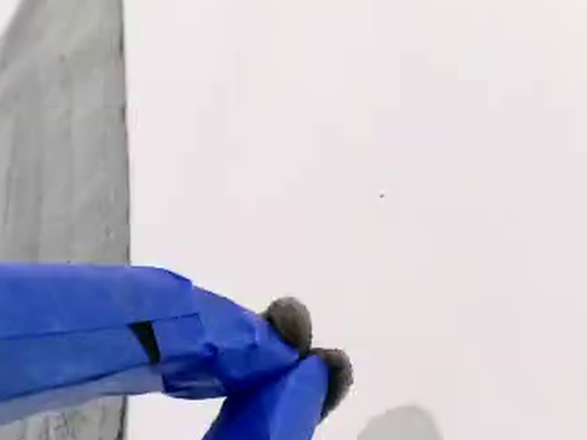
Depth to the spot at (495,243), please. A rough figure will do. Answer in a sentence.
I'd say 161 millimeters.
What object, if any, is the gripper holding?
No visible object
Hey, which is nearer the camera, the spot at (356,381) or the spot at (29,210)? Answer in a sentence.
I'd say the spot at (356,381).
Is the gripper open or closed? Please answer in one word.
Closed
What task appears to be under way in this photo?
No specific task is evident; the gripper is simply positioned over a mostly bare white surface.
